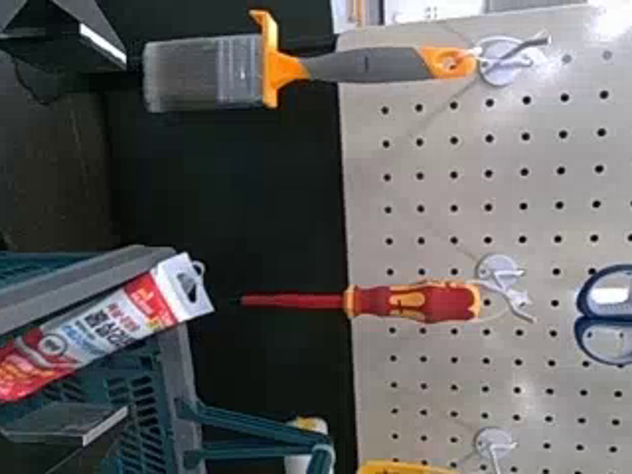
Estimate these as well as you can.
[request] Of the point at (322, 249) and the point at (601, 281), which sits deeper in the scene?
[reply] the point at (322, 249)
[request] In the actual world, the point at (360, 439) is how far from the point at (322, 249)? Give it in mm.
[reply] 203 mm
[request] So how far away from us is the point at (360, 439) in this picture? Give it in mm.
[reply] 439 mm
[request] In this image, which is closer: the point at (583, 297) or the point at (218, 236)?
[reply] the point at (583, 297)
